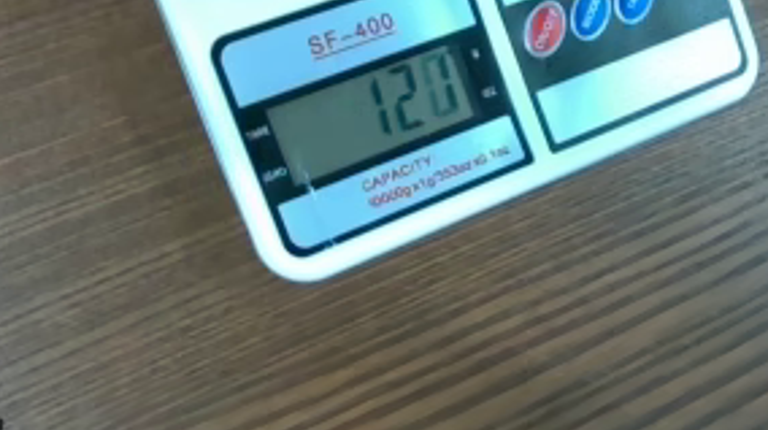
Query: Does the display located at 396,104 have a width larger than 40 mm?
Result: no
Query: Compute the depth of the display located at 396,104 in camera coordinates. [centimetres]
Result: 21.8 cm
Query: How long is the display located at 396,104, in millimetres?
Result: 49 mm
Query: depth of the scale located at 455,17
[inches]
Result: 8.8 in
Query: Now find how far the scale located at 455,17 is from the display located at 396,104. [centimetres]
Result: 2.7 cm
